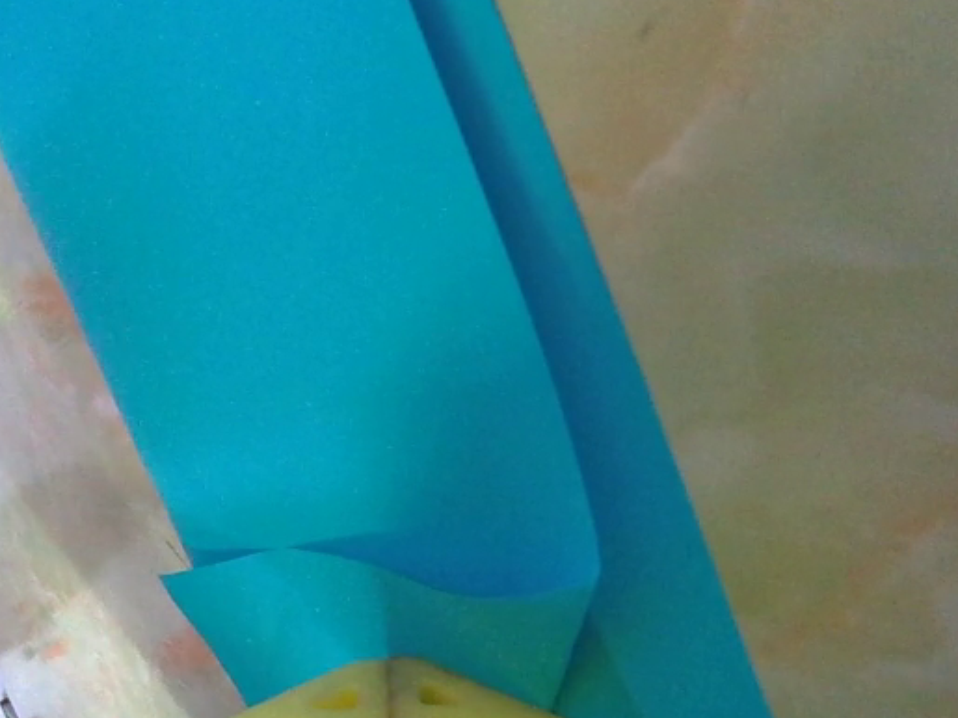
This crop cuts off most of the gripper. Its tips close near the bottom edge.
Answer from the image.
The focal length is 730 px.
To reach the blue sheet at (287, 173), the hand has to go left.
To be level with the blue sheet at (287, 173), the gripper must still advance 0.3 in.
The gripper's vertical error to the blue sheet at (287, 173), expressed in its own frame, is 2.5 in up.
